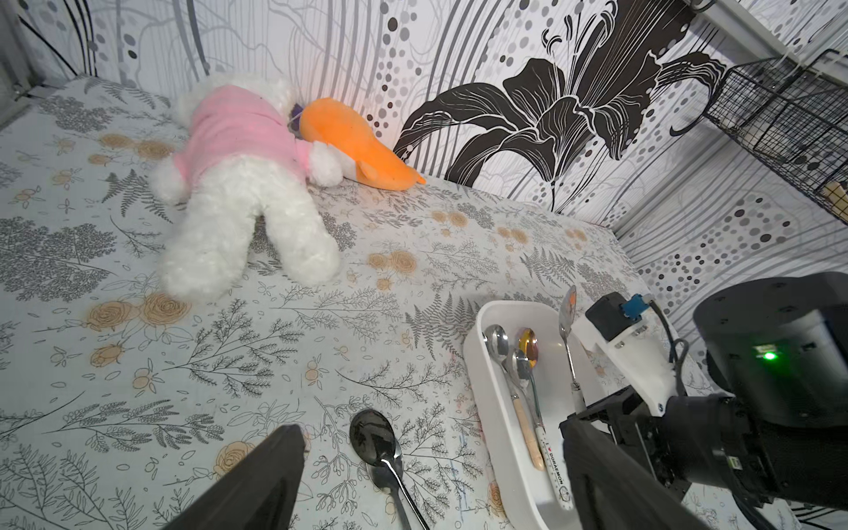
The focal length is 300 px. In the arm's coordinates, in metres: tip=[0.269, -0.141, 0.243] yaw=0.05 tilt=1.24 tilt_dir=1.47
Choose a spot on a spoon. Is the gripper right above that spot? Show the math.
Spoon: at (375, 444)
Where the gripper would land: (322, 511)
Gap right in the picture ≈ 0.038 m
Gap up in the picture ≈ 0.050 m
Picture right, in the arm's axes = (cos(yaw), sin(yaw)) = (cos(0.05), sin(0.05)) = (0.999, 0.050)
Picture up, in the arm's axes = (-sin(yaw), cos(yaw)) = (-0.050, 0.999)
Move = gap right * picture right + gap up * picture up = 0.038 * (0.999, 0.050) + 0.050 * (-0.050, 0.999) = (0.035, 0.052) m
New position = tip + move = (0.269, -0.141) + (0.035, 0.052) = (0.304, -0.089) m
Distance to move = sqrt(0.035^2 + 0.052^2) = 0.063 m
Lined up (within 0.02 m)? 0.063 >= 0.02, so no
